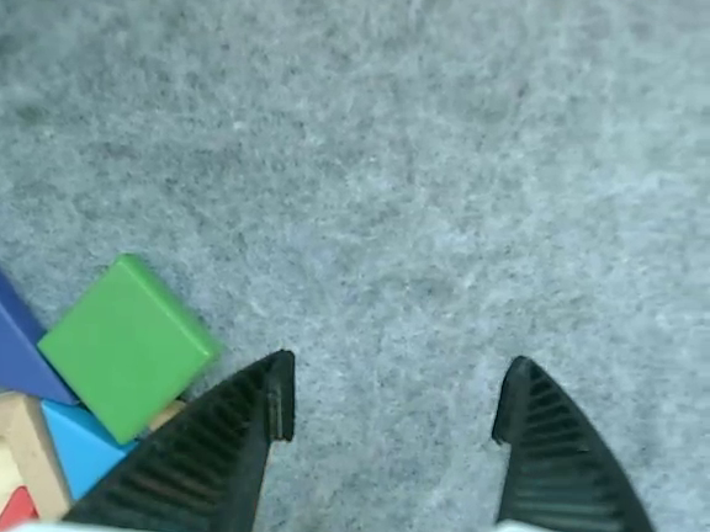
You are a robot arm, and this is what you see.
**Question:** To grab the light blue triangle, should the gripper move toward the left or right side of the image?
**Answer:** Left

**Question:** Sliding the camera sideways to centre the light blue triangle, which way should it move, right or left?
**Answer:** Left

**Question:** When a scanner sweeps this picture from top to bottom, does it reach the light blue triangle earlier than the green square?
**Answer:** No

